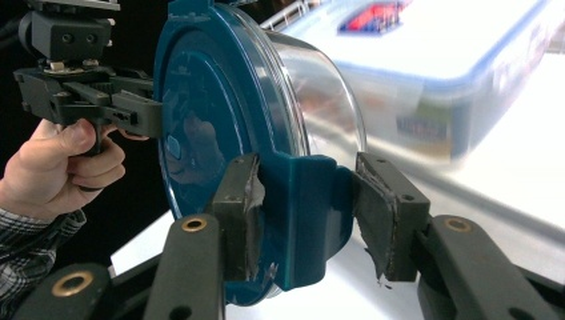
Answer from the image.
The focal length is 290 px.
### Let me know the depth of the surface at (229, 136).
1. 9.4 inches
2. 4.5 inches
2

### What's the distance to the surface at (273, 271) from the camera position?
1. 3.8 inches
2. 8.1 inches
1

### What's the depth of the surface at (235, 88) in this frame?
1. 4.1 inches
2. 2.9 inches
1

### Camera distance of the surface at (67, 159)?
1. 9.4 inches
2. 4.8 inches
1

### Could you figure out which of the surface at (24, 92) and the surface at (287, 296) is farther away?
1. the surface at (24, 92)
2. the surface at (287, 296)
2

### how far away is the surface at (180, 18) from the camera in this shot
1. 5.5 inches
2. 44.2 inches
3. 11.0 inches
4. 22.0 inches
1

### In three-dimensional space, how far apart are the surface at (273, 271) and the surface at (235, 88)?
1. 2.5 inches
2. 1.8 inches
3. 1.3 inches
1

